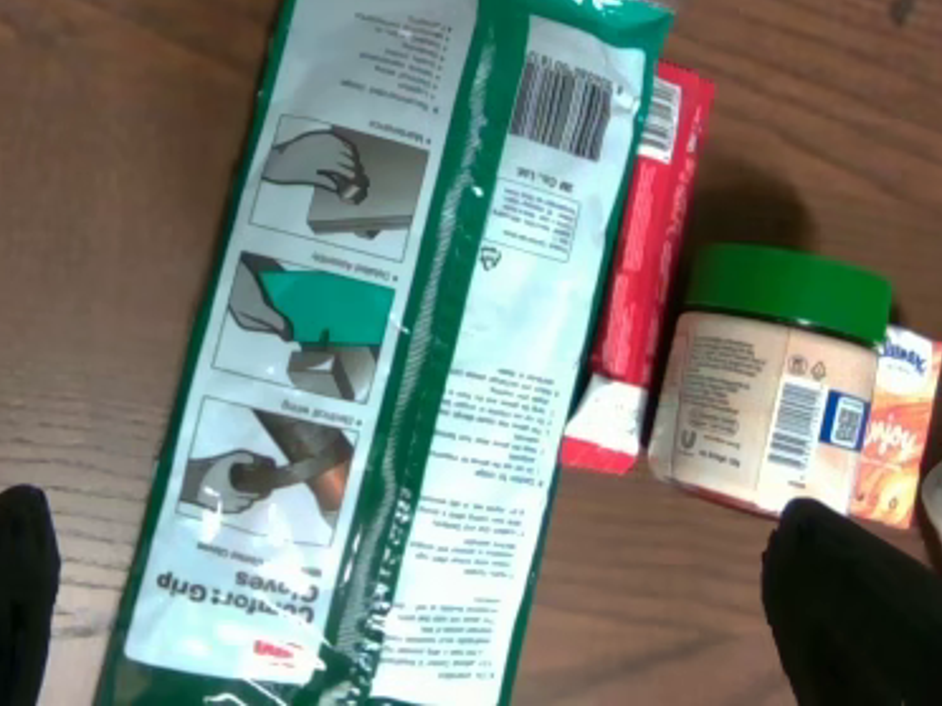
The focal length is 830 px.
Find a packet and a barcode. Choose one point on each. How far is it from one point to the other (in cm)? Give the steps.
Packet: at (355, 482), depth ≈ 26.5 cm
Barcode: at (563, 97), depth ≈ 29.0 cm
Difference in the image plane ≈ 14.7 cm
Depth difference = 29.0 - 26.5 = 2.5 cm
Total distance = sqrt(difference in the image plane^2 + depth difference^2) = sqrt(14.7^2 + 2.5^2) = 14.9 cm
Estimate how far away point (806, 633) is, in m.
0.09
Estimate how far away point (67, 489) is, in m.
0.26
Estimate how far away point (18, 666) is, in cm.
8.7
